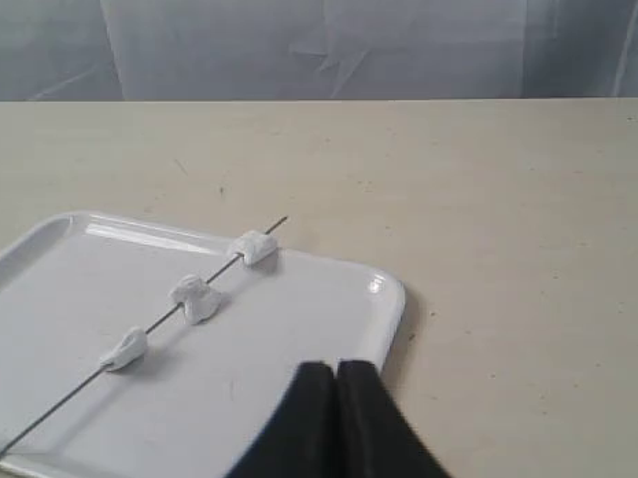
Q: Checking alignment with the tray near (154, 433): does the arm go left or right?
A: Left.
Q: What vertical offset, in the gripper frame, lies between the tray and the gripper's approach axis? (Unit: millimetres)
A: Down by 136 millimeters.
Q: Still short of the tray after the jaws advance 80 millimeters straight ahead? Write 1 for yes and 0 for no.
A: 1
